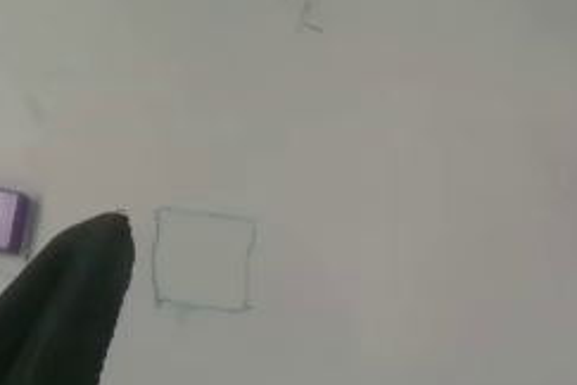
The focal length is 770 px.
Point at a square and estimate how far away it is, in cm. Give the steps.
Location: (205, 243)
Opposite edges: (156, 255), (248, 264)
Size in pixels = √((248 - 156)² + (264 - 255)²) = 92 px
Real size ≈ 4.6 cm
Depth = focal length × real size / size in pixels = 770 × 4.6 / 92 = 38.5 cm
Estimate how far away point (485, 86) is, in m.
0.411
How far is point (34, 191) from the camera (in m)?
0.385
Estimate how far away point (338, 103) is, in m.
0.403
